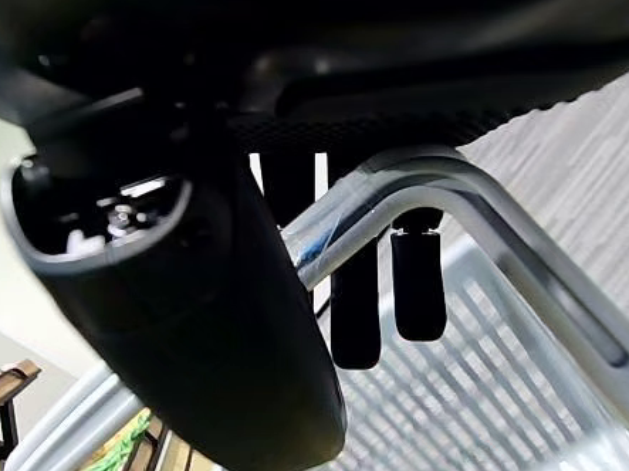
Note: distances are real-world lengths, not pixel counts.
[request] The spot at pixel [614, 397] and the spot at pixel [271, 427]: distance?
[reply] Around 0.07 m
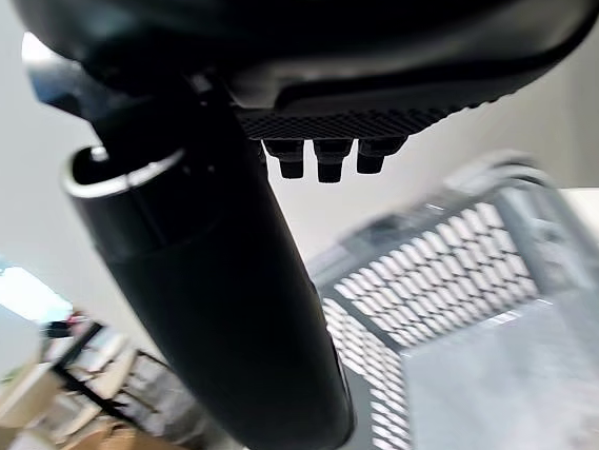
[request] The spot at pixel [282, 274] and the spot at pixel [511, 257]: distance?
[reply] Around 0.38 m
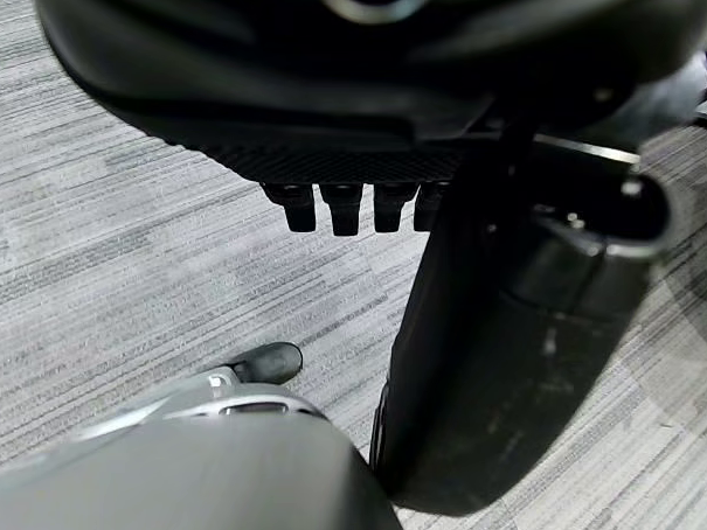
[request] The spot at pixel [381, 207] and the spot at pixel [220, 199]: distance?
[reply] Around 0.58 m
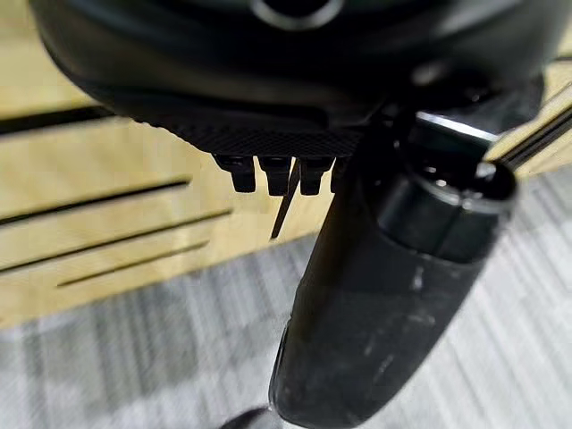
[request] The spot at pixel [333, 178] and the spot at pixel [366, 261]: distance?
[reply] Around 0.09 m
